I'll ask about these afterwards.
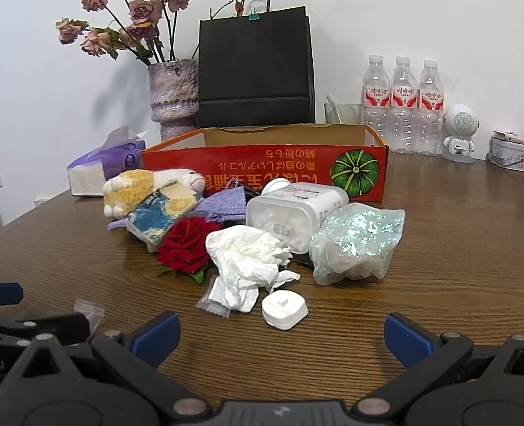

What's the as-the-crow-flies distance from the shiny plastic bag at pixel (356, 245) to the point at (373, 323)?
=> 5.2 cm
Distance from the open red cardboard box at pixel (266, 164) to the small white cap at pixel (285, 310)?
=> 22.9 cm
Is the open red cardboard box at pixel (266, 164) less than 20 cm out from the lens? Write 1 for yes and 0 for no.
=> 0
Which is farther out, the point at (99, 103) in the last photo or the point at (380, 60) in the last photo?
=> The point at (99, 103) in the last photo
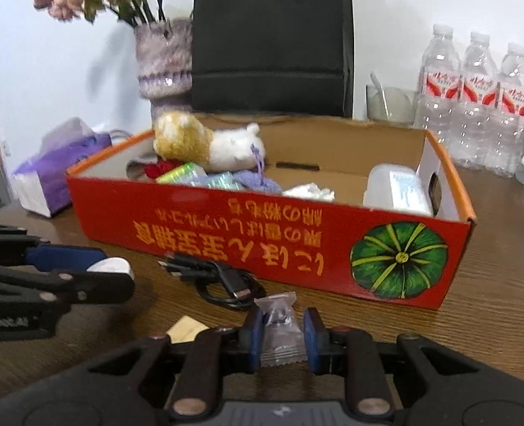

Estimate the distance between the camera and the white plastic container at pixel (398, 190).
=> 18.8 cm
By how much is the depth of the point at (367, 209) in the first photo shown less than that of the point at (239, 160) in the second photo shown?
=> 15.7 cm
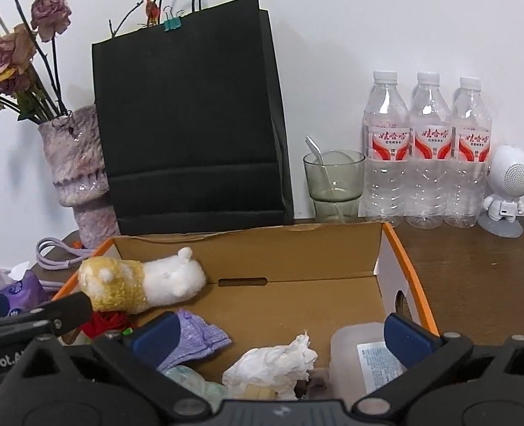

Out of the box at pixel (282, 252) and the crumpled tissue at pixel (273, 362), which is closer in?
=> The crumpled tissue
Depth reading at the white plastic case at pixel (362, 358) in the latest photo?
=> 16.5 cm
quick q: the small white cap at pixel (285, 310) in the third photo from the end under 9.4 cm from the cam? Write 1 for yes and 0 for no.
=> 0
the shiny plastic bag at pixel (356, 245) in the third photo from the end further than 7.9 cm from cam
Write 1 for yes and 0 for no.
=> 1
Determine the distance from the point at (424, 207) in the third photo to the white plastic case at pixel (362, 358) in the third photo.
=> 32.0 cm
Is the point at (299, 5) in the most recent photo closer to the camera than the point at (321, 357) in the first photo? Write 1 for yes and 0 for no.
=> 0
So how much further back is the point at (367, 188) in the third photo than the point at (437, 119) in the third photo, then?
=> 6.3 cm
